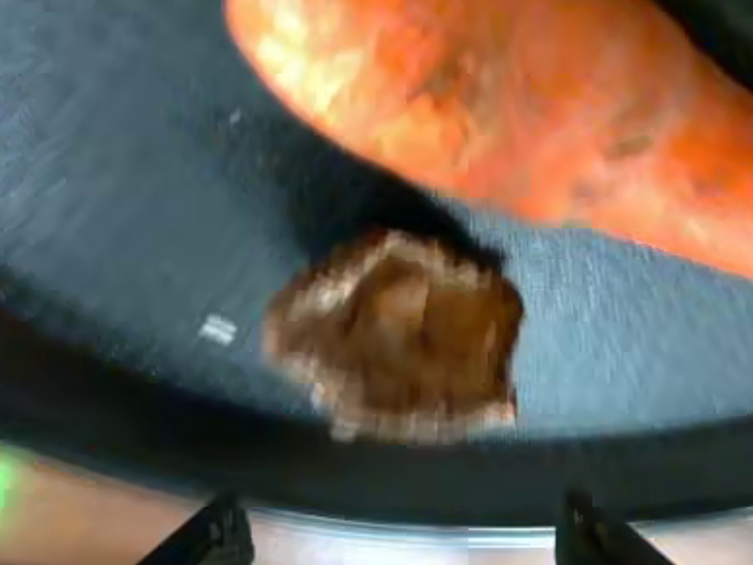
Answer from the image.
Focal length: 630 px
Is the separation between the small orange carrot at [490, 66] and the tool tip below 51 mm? No
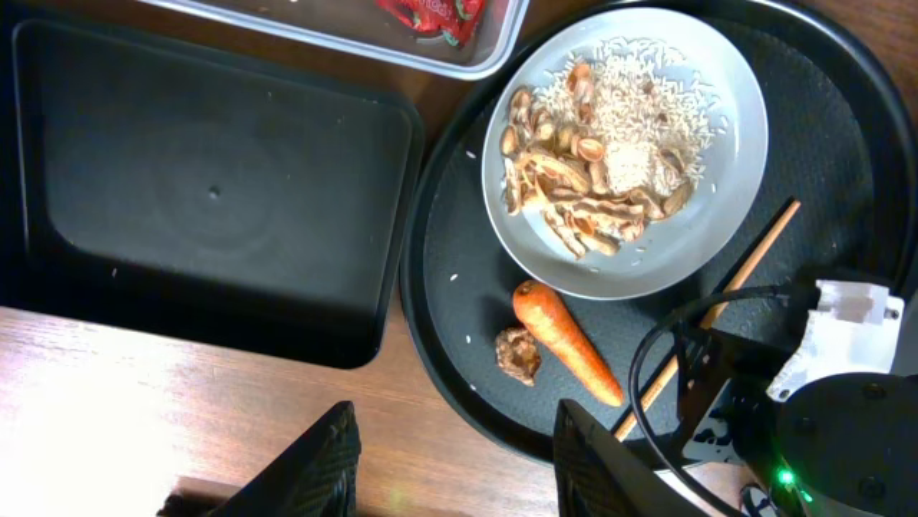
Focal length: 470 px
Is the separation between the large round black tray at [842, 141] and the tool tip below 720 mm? Yes
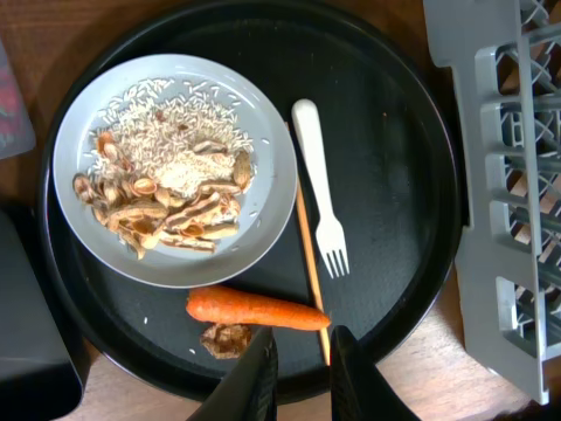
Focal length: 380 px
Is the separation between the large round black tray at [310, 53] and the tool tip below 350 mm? Yes
